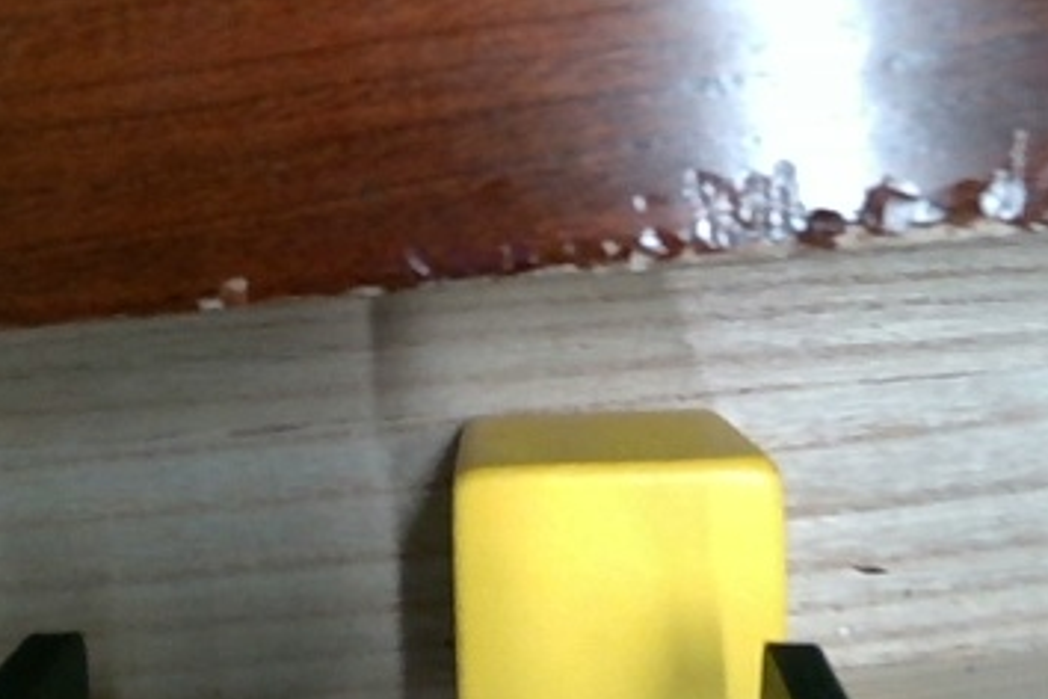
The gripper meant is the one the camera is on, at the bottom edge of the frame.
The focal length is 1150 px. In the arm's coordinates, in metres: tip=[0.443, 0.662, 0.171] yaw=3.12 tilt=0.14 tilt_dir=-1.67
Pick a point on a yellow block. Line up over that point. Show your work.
Yellow block: pixel (620, 593)
Going straight down, the gripper lands at: (437, 658)
Gap right in the image ≈ 0.027 m
Gap up in the image ≈ 0.011 m
Image right, in the arm's axes = (cos(yaw), sin(yaw)) = (cos(3.12), sin(3.12)) = (-1.000, 0.022)
Image up, in the arm's axes = (-sin(yaw), cos(yaw)) = (-0.022, -1.000)
Move = gap right × image right + gap up × image up = 0.027 × (-1.000, 0.022) + 0.011 × (-0.022, -1.000) = (-0.027, -0.010) m
Goal = tip + move = (0.443, 0.662) + (-0.027, -0.010) = (0.416, 0.652) m
Distance to move = √((-0.027)² + (-0.010)²) = 0.029 m
Already lined up (within 0.02 m)? 0.029 ≥ 0.02, so no
